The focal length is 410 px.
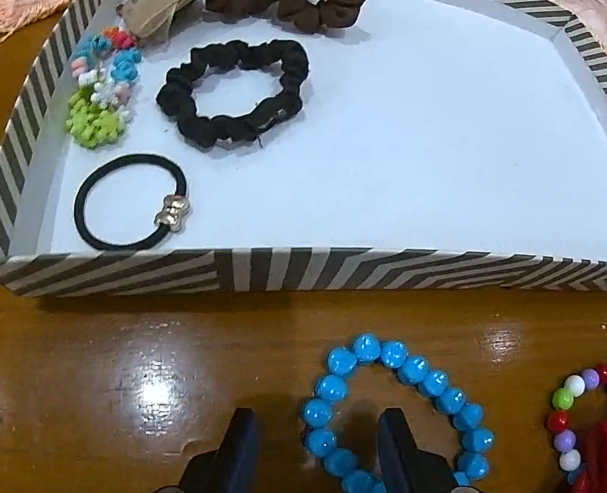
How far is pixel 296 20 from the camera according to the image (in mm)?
193

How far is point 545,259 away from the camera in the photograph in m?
0.117

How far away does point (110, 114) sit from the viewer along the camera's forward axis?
0.494 ft

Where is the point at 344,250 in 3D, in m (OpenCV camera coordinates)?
(0.011, 0.001, 0.107)

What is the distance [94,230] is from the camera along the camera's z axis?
13.9cm

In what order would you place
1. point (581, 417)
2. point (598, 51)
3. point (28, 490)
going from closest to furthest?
point (28, 490), point (581, 417), point (598, 51)

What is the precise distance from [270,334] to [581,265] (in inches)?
4.49

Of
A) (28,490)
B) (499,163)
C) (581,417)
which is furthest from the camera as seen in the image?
(499,163)

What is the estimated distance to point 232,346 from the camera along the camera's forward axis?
13.1 centimetres

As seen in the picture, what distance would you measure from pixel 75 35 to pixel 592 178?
285 mm

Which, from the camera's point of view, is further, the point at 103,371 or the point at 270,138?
the point at 270,138

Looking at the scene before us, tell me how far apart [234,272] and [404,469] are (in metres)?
0.070

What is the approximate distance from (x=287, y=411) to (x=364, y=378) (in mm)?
28

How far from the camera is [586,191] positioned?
0.617ft

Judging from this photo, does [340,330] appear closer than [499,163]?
Yes

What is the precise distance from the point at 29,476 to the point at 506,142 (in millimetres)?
258

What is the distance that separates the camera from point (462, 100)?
7.80 inches

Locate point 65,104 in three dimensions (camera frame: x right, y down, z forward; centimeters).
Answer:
(-10.4, -6.7, 15.1)

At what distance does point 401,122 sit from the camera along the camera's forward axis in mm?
182

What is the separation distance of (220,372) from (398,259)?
2.65 inches

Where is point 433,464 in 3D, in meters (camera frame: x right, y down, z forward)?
(0.030, 0.050, 0.081)

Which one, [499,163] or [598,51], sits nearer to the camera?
[499,163]

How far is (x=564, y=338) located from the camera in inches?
5.84
